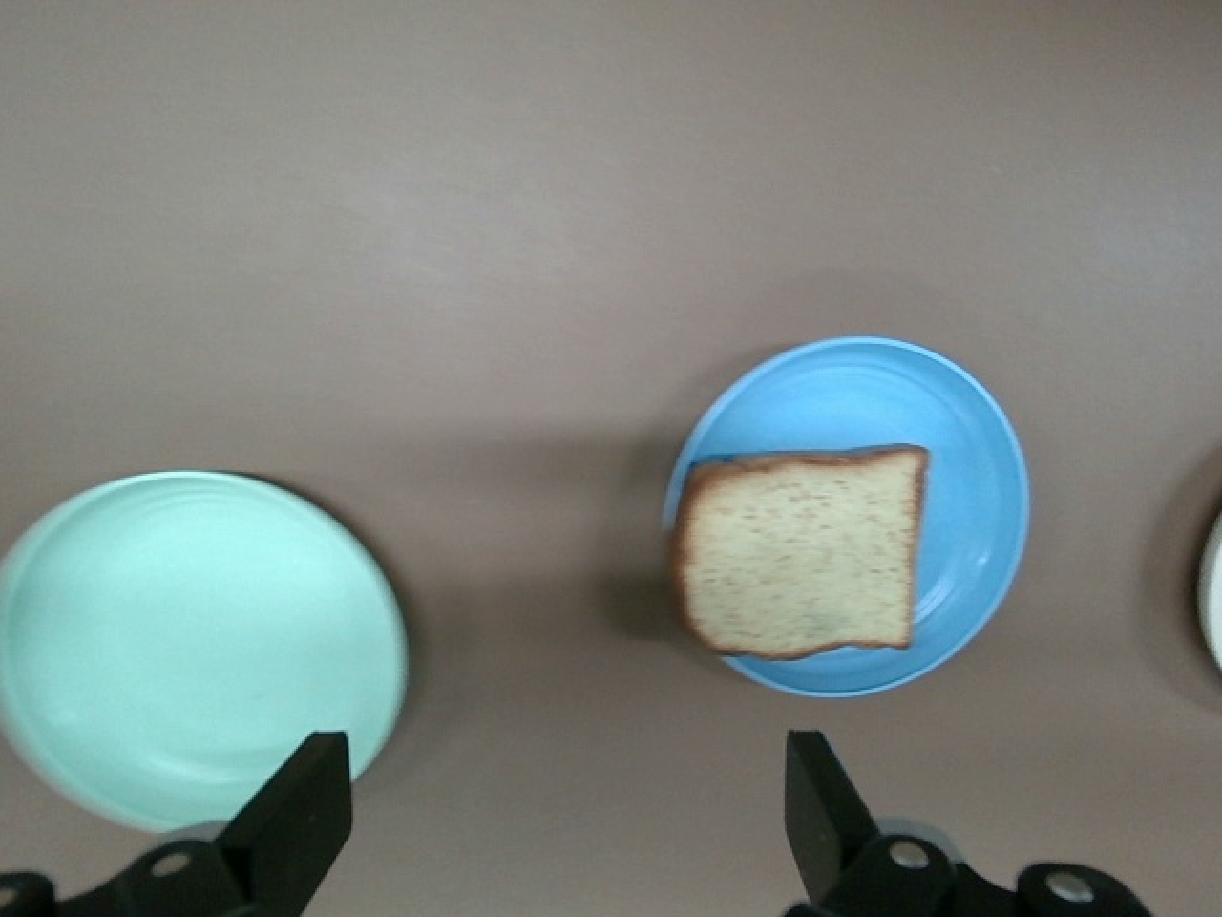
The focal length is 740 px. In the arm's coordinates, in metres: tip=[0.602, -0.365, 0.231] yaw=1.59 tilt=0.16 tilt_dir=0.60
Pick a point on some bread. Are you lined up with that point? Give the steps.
Bread: at (802, 551)
Going straight down, the gripper lands at: (557, 483)
Offset right in the picture ≈ 0.126 m
Offset up in the picture ≈ -0.034 m
Picture right, in the arm's axes = (cos(yaw), sin(yaw)) = (cos(1.59), sin(1.59)) = (-0.019, 1.000)
Picture up, in the arm's axes = (-sin(yaw), cos(yaw)) = (-1.000, -0.019)
Move = offset right × picture right + offset up × picture up = 0.126 × (-0.019, 1.000) + (-0.034) × (-1.000, -0.019) = (0.032, 0.127) m
Goal = tip + move = (0.602, -0.365) + (0.032, 0.127) = (0.634, -0.238) m
Length of the move = √(0.032² + 0.127²) = 0.131 m
Lined up (within 0.02 m)? 0.131 ≥ 0.02, so no
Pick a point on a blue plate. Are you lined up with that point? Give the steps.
Blue plate: at (965, 480)
Going straight down, the gripper lands at: (557, 483)
Offset right in the picture ≈ 0.228 m
Offset up in the picture ≈ -0.006 m
Picture right, in the arm's axes = (cos(yaw), sin(yaw)) = (cos(1.59), sin(1.59)) = (-0.019, 1.000)
Picture up, in the arm's axes = (-sin(yaw), cos(yaw)) = (-1.000, -0.019)
Move = offset right × picture right + offset up × picture up = 0.228 × (-0.019, 1.000) + (-0.006) × (-1.000, -0.019) = (0.002, 0.228) m
Goal = tip + move = (0.602, -0.365) + (0.002, 0.228) = (0.604, -0.137) m
Length of the move = √(0.002² + 0.228²) = 0.228 m
Lined up (within 0.02 m)? 0.228 ≥ 0.02, so no
